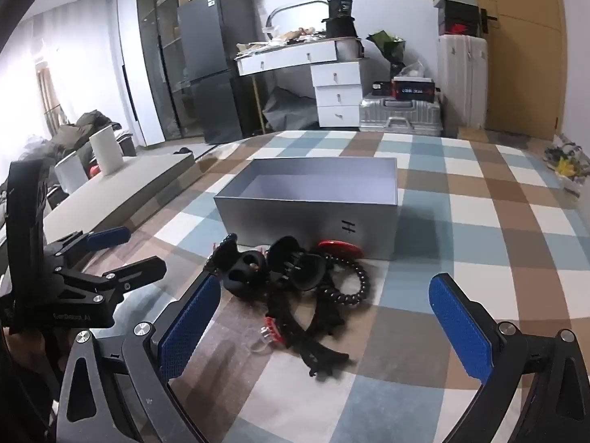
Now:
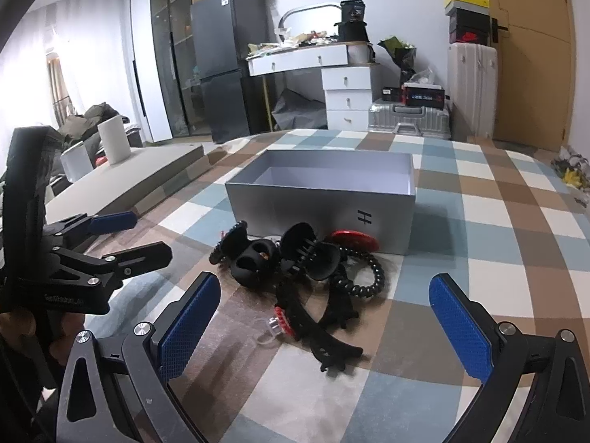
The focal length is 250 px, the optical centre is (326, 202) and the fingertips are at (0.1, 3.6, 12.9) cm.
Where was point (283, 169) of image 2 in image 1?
[271, 177]
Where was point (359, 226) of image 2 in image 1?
[344, 235]
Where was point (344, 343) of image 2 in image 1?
[331, 349]
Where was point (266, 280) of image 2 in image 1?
[258, 288]
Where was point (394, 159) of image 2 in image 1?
[379, 165]
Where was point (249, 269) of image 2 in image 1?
[240, 281]
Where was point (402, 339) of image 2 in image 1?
[386, 344]
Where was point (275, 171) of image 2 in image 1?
[263, 179]
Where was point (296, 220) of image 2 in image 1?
[283, 233]
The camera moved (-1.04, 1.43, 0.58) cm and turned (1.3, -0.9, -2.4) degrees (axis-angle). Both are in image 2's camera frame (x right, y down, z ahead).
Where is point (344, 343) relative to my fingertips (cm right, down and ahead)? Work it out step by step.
Same point in image 1: (331, 349)
Lens distortion: too large to triangulate
Depth by eye ≈ 15.5 cm
Right of the camera ≈ 1.3 cm
Down from the camera ≈ 9.8 cm
From the fingertips = (right, down, depth) - fingertips = (1.3, 9.8, 15.5) - (0.1, 3.6, 12.9) = (1.2, 6.2, 2.6) cm
Would the fingertips close on that exact spot? no
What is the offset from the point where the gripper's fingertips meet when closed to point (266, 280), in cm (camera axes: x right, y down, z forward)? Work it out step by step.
Same point in image 1: (258, 288)
Lens distortion: too large to triangulate
Depth by eye ≈ 19.9 cm
Right of the camera ≈ -5.1 cm
Down from the camera ≈ 6.5 cm
From the fingertips = (right, down, depth) - fingertips = (-5.1, 6.5, 19.9) - (0.1, 3.6, 12.9) = (-5.2, 2.9, 7.0) cm
Would the fingertips close on that exact spot? no
